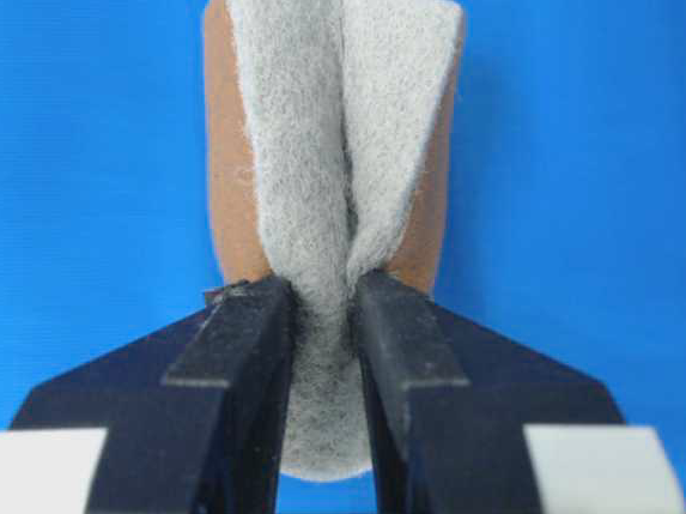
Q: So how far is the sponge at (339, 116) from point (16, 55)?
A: About 83 millimetres.
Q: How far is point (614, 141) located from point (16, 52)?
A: Close to 146 millimetres.
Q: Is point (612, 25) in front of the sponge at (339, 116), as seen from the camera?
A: Nope.
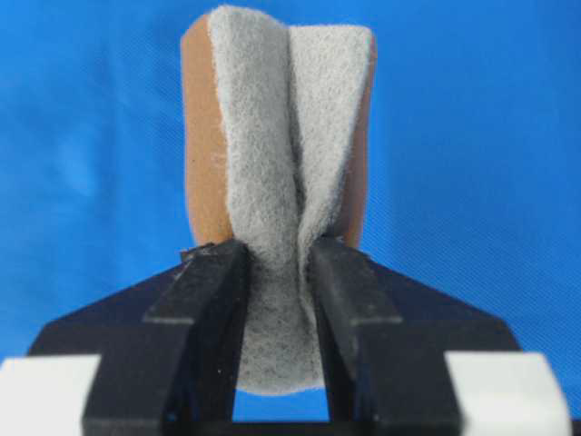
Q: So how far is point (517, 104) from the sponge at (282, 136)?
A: About 164 millimetres.
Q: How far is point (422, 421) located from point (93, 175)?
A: Close to 243 millimetres.
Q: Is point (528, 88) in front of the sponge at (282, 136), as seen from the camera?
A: Nope.
